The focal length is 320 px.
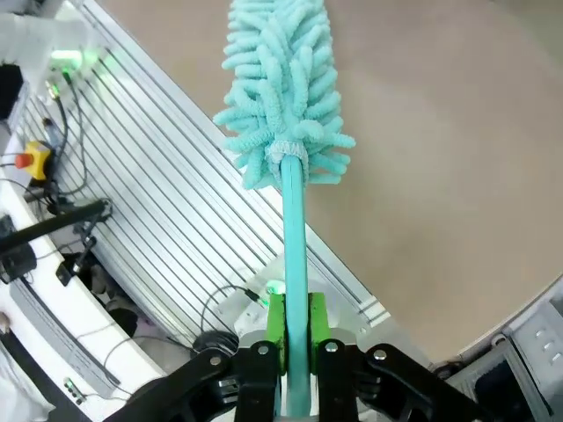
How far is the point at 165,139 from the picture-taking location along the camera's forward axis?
58.0cm

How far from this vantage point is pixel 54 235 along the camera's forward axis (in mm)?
635

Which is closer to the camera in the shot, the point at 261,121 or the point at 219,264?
the point at 261,121

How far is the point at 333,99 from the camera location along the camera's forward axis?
0.149 metres

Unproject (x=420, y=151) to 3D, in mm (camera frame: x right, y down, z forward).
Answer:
(174, -82, 360)

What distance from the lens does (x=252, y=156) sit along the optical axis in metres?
0.151

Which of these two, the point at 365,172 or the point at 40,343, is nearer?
the point at 365,172

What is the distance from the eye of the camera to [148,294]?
69.7cm

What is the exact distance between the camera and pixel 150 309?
71.2cm

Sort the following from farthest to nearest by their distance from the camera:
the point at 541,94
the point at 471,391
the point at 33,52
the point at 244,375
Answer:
the point at 471,391, the point at 33,52, the point at 541,94, the point at 244,375

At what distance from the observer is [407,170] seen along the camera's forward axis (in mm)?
370

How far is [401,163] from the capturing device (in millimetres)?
369

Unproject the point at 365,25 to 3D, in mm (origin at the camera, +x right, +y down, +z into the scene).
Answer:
(106, -236, 329)

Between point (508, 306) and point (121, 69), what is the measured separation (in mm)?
834

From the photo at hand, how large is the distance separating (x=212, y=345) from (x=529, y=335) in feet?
4.577

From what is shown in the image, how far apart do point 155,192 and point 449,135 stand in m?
0.542

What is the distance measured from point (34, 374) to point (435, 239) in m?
1.446

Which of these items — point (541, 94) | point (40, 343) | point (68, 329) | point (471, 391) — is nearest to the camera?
point (541, 94)

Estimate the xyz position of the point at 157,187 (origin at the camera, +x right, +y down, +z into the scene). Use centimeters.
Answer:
(-24.9, -6.2, 61.3)

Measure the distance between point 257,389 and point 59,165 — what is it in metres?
0.808

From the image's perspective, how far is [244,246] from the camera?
0.607m

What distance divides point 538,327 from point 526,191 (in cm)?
125.8

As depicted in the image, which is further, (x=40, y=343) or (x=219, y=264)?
(x=40, y=343)
